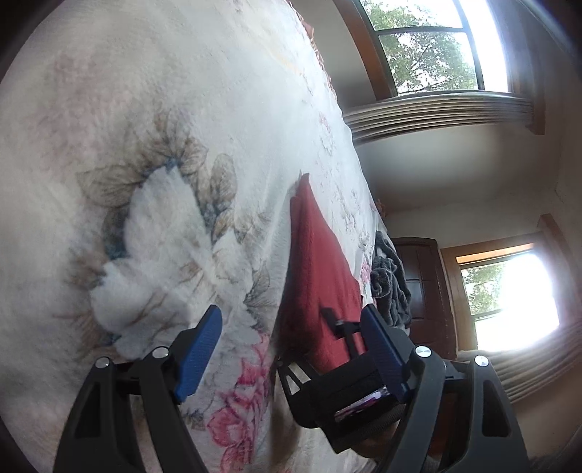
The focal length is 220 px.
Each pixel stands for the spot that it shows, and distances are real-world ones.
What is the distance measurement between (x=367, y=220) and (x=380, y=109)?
0.92 metres

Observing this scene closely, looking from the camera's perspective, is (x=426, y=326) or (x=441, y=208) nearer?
(x=426, y=326)

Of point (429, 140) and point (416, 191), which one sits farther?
point (416, 191)

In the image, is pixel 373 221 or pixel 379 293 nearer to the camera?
pixel 379 293

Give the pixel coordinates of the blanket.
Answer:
[182, 109]

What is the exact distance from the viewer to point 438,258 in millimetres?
1596

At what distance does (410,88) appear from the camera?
1.25 m

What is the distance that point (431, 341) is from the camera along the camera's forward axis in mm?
1197

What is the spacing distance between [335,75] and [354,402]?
1.82 m

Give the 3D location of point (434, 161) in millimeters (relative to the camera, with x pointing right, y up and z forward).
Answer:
(1267, 748, 1560)

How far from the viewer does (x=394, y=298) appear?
105.0 centimetres

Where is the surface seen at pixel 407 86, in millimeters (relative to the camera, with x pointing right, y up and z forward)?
(926, 1265, 1246)

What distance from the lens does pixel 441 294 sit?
140.1 cm

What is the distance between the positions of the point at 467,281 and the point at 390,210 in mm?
1053

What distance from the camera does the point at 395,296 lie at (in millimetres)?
1049

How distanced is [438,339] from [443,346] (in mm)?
70

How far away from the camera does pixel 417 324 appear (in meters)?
1.30

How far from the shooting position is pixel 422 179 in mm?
1747
